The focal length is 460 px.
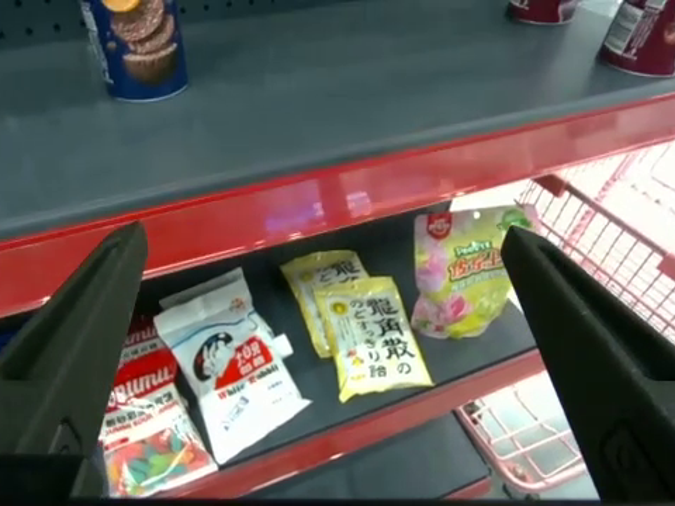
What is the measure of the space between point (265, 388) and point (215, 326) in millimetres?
109

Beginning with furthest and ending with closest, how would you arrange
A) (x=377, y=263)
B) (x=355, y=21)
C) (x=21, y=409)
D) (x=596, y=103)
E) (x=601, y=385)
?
(x=377, y=263), (x=355, y=21), (x=596, y=103), (x=601, y=385), (x=21, y=409)

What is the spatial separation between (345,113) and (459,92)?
9.7 cm

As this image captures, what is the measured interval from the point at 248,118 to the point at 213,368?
371 mm

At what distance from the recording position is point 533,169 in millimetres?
358

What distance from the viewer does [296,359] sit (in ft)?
2.139

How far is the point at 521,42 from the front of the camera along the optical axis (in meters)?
0.455

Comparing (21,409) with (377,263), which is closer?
(21,409)

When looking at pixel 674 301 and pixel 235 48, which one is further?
pixel 674 301

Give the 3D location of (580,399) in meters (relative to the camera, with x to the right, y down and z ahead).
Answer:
(0.049, 0.030, 0.099)

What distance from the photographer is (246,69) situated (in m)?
0.392

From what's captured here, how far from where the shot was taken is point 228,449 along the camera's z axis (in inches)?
21.73

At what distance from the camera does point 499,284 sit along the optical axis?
668mm

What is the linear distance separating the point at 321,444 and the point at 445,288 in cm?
26.4

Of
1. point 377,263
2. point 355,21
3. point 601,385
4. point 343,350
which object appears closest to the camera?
point 601,385

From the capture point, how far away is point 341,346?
2.116 feet

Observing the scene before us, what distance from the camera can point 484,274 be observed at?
2.132 ft

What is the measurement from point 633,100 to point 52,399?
0.435 metres

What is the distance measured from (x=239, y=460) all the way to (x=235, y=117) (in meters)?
0.420

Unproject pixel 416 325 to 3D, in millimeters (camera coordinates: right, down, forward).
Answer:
(116, 109, 704)

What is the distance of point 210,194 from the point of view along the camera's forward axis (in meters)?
0.264

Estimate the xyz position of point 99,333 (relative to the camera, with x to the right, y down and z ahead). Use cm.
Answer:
(-4.9, 1.7, 9.1)

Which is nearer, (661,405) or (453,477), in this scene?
(661,405)
